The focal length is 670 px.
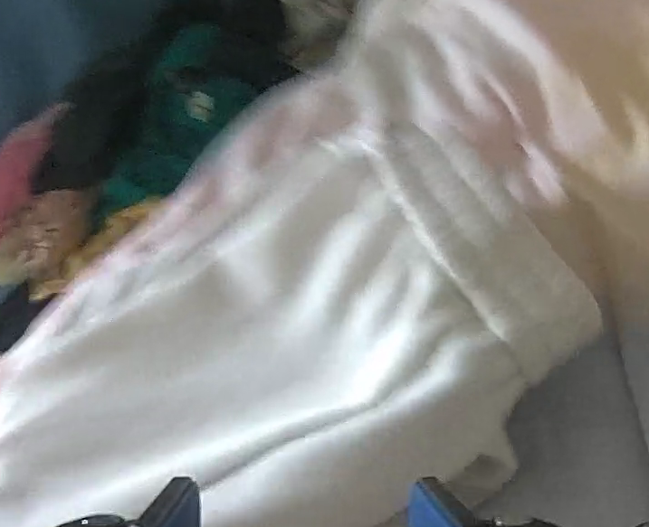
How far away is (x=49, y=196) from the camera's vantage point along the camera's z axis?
113.9 centimetres

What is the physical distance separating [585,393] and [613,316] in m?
0.04

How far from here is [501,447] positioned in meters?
0.23

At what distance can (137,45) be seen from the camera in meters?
1.18

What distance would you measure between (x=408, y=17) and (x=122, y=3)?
1.03 meters

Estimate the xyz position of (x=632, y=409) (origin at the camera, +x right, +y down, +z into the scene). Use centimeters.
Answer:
(11.8, 5.3, 23.4)

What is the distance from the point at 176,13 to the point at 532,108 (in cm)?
98.5

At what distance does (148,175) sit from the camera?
40.27 inches

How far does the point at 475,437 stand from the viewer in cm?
22.4

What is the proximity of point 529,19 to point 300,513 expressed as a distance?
13.15 inches

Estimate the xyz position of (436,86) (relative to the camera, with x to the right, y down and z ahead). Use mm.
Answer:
(72, -115, 419)

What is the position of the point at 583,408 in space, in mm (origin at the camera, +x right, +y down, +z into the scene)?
(102, 54, 245)

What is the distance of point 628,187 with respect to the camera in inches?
11.76

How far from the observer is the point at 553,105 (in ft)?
1.16

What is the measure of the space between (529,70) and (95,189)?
0.87 meters

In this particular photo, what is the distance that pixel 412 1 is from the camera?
1.598 ft

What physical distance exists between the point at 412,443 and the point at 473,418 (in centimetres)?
2.3

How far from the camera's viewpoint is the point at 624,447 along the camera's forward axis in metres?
0.22
